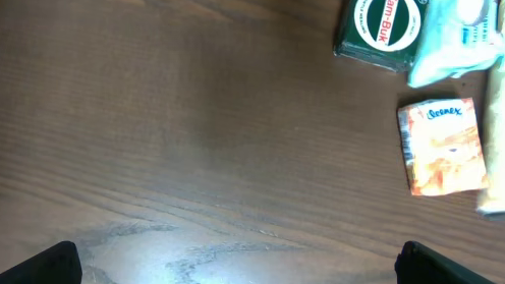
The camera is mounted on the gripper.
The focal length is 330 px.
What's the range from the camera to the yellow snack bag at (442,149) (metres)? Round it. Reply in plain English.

The estimated depth of the yellow snack bag at (442,149) from the camera is 0.26 metres.

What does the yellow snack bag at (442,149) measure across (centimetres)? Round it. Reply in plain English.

The yellow snack bag at (442,149) is approximately 6 centimetres in width.

